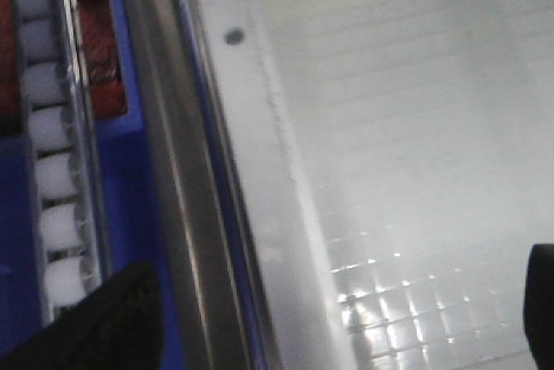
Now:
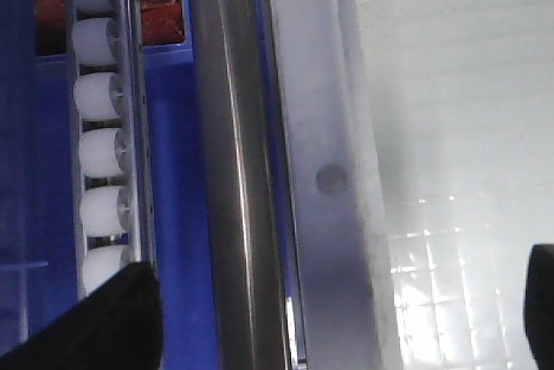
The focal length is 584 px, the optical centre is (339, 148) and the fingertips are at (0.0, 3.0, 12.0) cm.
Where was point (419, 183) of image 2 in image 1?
[344, 165]
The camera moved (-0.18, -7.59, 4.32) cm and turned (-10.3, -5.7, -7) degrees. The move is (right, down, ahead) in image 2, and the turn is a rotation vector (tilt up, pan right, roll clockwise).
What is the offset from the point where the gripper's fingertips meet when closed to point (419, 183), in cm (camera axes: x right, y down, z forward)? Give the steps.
Match in image 1: (344, 165)
Lens distortion: small
With the camera's turn undone = (344, 165) rotated by (10.3, 5.7, 7) degrees = (407, 63)
Parallax in y = 63 - 183 = -120 px
Pixels from centre = 63 - 148 = -85 px
Depth = (focal length * move down - pixels from centre * move ahead) / parallax = (584 * (-7.59) - (-85) * 4.32) / (-120) = (-4432.56 - (-367.2)) / (-120) = -4065.36 / (-120) = 33.9 cm
Right of the camera = (x - centre x) * depth / focal length = (419 - 339) * 33.9 / 584 = 4.6 cm
Down from the camera = (y - centre y) * depth / focal length = (183 - 148) * 33.9 / 584 = 2.0 cm
Offset = (right, down, depth) - fingertips = (4.6, 2.0, 33.9) - (0.0, 3.0, 12.0) = (4.6, -1.0, 21.9) cm
Between the fingers? no
